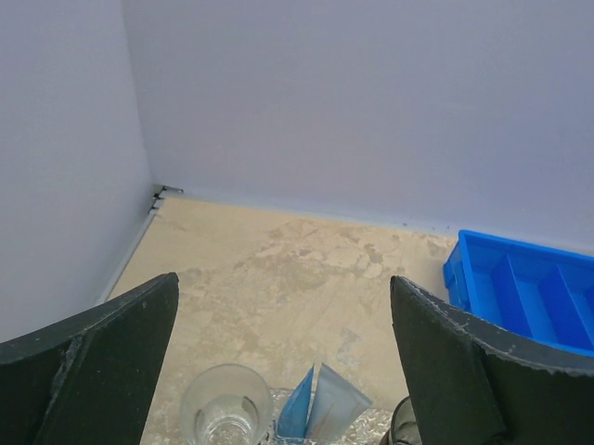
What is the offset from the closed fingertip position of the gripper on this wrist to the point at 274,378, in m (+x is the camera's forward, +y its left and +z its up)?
(0.313, 0.028, -0.172)

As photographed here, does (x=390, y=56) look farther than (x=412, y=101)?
No

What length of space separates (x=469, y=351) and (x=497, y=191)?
2.258 ft

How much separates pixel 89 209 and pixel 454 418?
21.83 inches

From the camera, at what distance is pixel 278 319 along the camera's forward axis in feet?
1.725

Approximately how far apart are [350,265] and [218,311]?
0.232 metres

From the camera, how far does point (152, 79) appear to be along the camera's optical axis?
58.6cm

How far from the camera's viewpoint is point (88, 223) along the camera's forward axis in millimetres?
518

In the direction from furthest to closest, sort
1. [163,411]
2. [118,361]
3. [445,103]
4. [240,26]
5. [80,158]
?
[445,103], [240,26], [80,158], [163,411], [118,361]

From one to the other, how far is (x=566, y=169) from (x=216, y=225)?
0.632m

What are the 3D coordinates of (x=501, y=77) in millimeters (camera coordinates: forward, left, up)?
(545, -303, 226)

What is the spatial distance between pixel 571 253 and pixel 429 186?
0.250 metres

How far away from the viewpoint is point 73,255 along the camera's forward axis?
1.606 feet

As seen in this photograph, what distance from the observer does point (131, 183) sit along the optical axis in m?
0.636

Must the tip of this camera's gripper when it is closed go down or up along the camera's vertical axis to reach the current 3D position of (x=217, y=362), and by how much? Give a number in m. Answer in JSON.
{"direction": "down", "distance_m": 0.154}

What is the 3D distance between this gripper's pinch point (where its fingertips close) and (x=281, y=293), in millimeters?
419

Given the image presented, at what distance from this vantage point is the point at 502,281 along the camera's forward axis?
0.596 meters

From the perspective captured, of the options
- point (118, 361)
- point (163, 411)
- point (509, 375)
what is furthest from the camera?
point (163, 411)

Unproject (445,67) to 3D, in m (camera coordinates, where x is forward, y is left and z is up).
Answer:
(0.542, -0.215, 0.239)

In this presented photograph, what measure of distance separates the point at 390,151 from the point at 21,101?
0.521 meters

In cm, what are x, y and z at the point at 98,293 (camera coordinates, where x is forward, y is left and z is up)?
(53.5, 30.4, -10.2)

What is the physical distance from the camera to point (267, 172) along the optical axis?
69.0cm

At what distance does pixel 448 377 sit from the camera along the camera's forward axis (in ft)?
0.298

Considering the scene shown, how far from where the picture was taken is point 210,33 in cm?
53.5

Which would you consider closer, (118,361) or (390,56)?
(118,361)

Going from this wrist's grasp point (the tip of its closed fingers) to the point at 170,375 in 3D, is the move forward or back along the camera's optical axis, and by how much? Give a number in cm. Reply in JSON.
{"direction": "forward", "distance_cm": 29.9}

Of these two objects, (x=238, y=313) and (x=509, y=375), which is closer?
(x=509, y=375)
